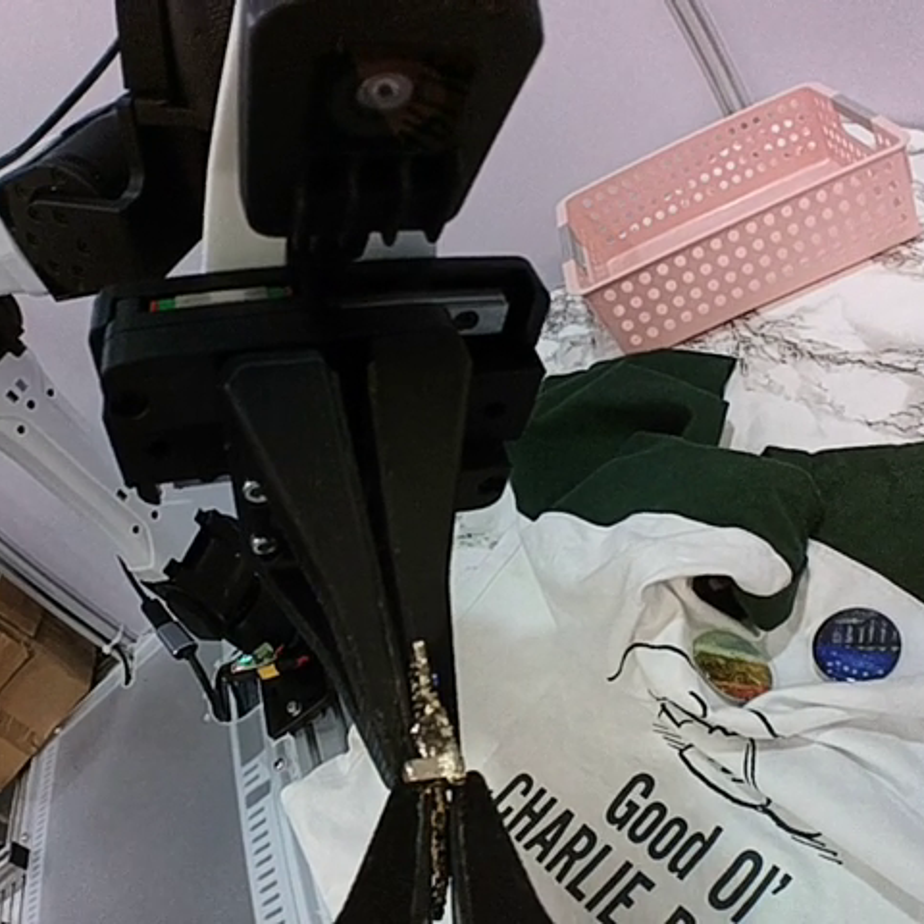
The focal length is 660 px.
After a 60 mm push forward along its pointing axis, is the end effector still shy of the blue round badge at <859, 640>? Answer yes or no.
yes
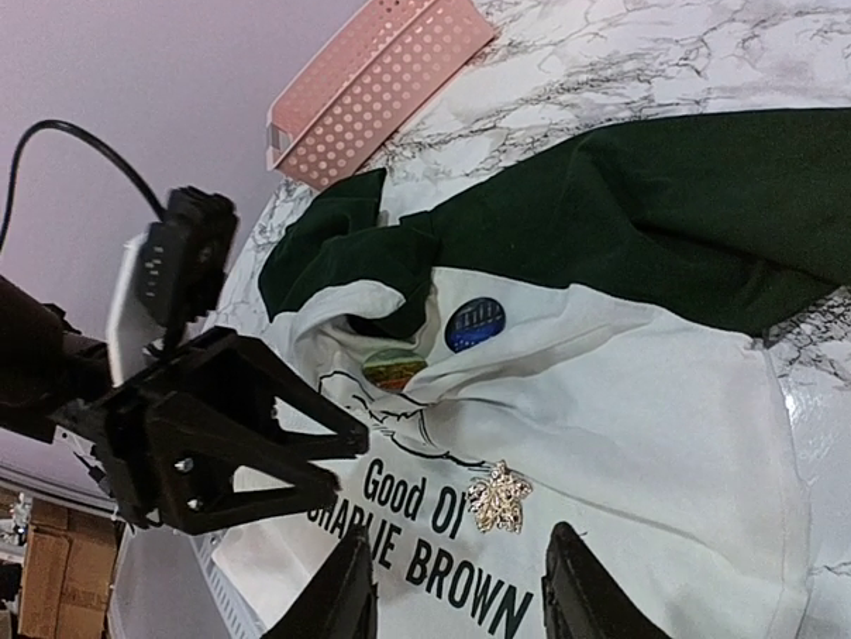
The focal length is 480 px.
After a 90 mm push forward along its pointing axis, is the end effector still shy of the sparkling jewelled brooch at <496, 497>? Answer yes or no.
yes
